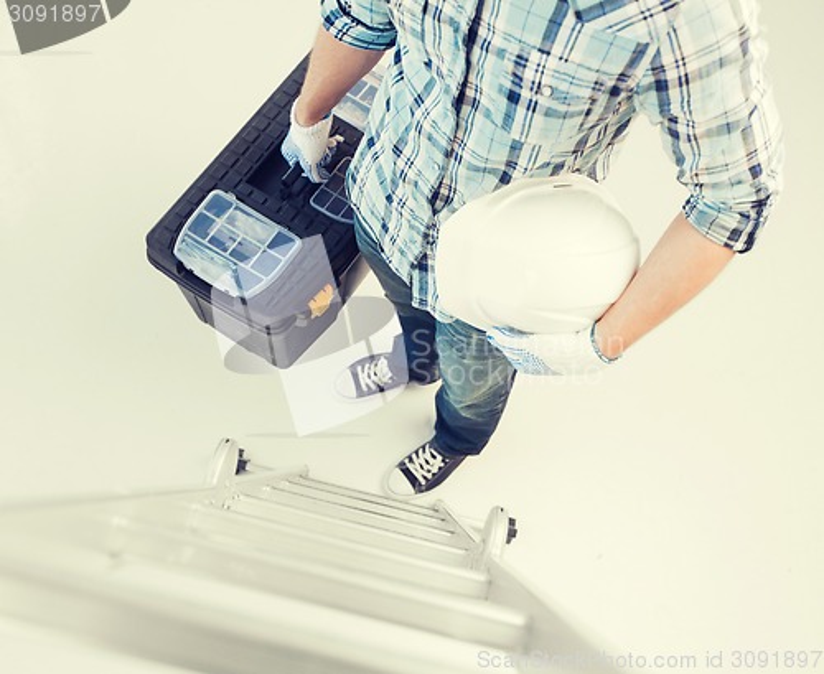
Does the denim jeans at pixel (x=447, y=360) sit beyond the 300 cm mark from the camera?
no
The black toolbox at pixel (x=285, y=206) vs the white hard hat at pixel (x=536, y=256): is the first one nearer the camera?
no
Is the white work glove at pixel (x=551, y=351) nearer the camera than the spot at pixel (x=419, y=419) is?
yes
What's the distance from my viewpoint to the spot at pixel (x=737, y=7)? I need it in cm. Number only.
126.7
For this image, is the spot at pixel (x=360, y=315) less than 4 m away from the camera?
yes
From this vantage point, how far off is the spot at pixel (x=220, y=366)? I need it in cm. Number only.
239.2
